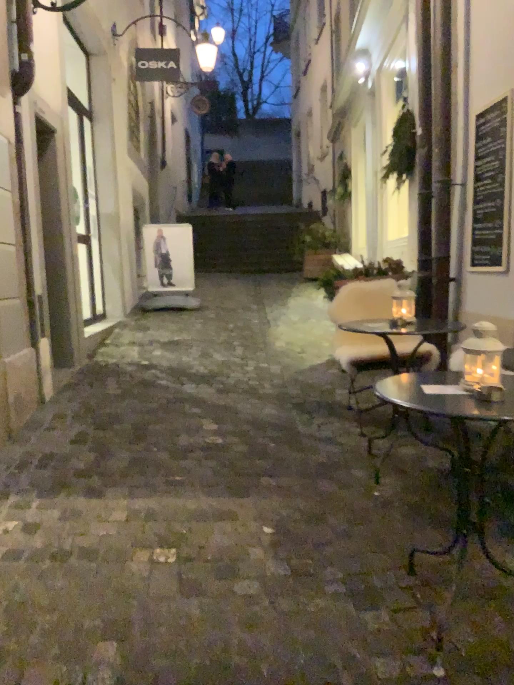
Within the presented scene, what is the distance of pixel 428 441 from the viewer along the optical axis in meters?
3.13

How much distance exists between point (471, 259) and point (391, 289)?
0.56 metres

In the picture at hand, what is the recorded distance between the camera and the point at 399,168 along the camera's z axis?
482 centimetres

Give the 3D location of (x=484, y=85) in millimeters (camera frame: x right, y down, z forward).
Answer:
(1344, -1466, 3367)

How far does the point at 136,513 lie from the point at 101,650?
0.79m

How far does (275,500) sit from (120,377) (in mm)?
2224

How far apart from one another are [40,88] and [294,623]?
3990 millimetres

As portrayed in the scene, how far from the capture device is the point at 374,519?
2436 millimetres

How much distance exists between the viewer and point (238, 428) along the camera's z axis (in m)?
3.49

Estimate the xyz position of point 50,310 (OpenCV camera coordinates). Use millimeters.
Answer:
(-1644, -197, 4594)

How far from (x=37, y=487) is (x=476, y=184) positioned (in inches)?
117

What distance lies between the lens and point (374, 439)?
325 centimetres

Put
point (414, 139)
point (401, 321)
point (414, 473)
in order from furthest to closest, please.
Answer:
point (414, 139) → point (401, 321) → point (414, 473)

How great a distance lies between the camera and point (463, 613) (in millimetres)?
1851

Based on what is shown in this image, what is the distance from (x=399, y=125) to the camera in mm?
4730

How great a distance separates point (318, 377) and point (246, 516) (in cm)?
216

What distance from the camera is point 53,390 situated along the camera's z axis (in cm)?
412

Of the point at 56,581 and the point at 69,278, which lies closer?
the point at 56,581

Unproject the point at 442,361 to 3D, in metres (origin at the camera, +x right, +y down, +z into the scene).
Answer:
(0.90, 0.13, 2.78)

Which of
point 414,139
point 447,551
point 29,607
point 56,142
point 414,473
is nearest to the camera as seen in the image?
point 29,607

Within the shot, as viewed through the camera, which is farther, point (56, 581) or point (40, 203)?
point (40, 203)

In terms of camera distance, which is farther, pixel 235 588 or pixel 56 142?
pixel 56 142

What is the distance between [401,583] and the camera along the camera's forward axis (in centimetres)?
200
